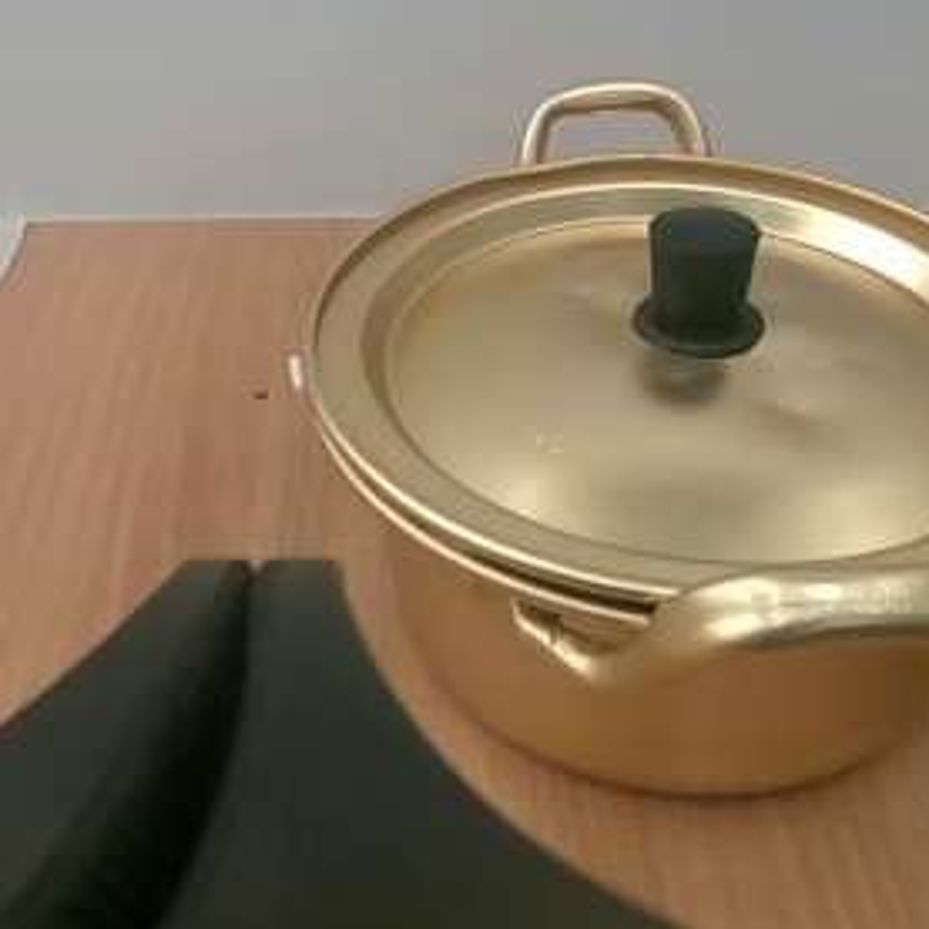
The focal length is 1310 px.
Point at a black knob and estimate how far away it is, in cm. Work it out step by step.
Pixel: (699, 310)
Edge pixels: (699, 209), (699, 353)
Size in pixels = 353 − 209 = 144 px
Physical size ≈ 3.1 cm
Depth = focal length × physical size ÷ size in pixels = 1310 × 3.1 ÷ 144 = 28.2 cm
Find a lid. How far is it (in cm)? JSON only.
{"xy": [648, 377], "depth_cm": 26.8}
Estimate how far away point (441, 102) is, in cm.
47.7
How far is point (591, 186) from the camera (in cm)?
34.0
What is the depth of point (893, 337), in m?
0.286
